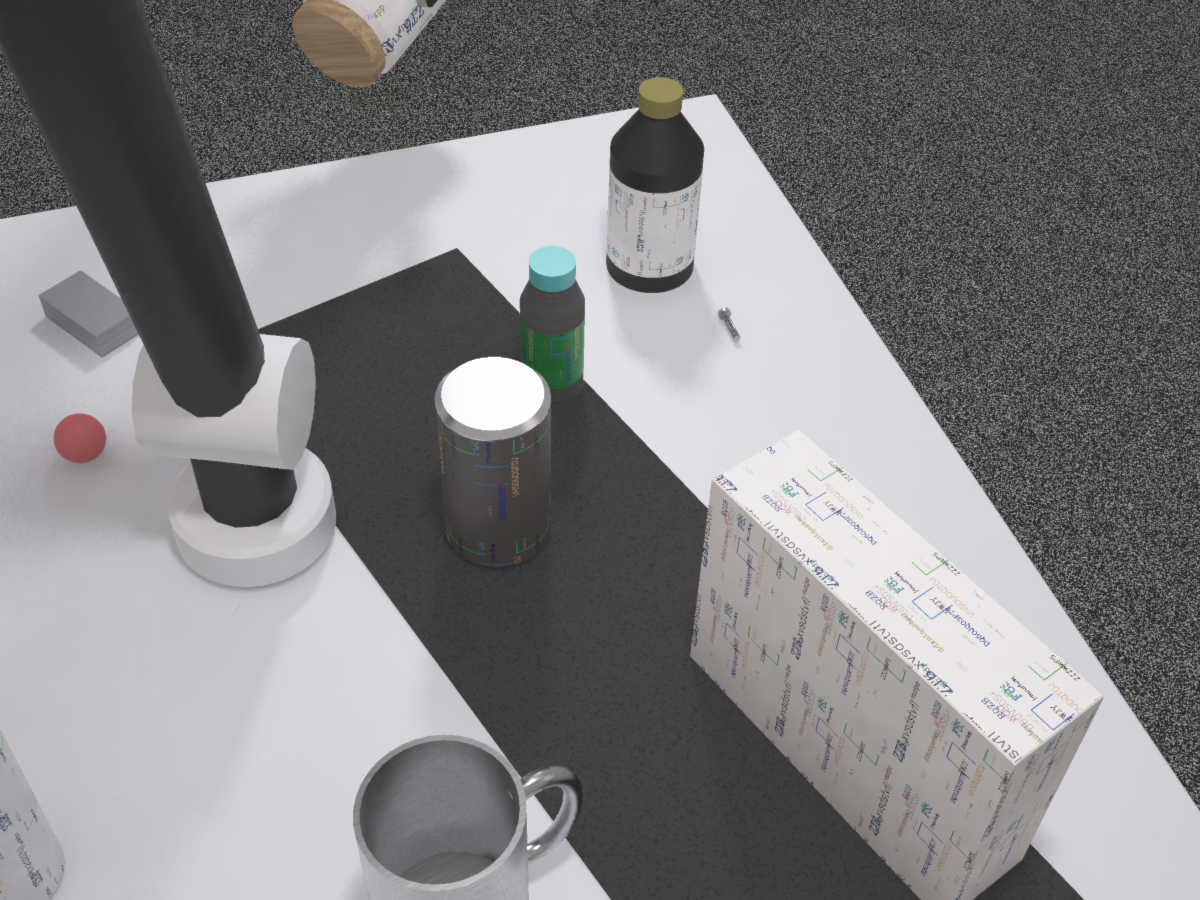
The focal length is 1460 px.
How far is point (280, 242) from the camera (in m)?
1.103
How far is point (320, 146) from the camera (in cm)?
241.9
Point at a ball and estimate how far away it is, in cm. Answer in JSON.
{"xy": [79, 438], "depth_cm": 92.5}
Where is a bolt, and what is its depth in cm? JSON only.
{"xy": [729, 323], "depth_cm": 104.4}
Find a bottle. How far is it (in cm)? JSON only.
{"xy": [654, 192], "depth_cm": 100.7}
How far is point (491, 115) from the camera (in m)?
2.490
